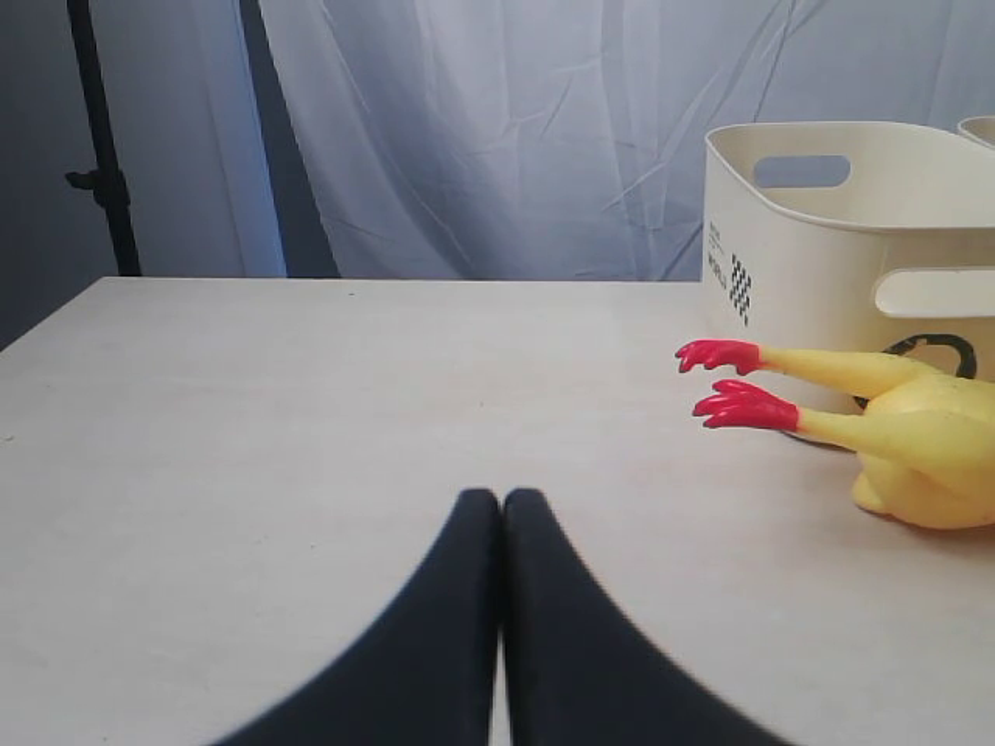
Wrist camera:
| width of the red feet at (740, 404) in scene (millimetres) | 21 |
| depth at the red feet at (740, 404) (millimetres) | 353 |
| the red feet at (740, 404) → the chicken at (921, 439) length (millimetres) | 82 |
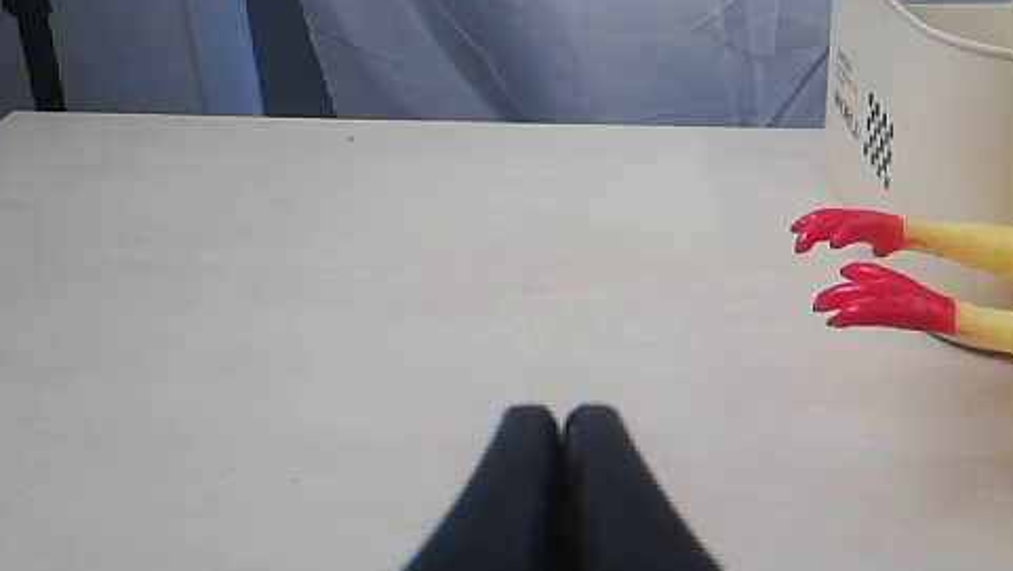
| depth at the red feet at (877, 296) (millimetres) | 354 |
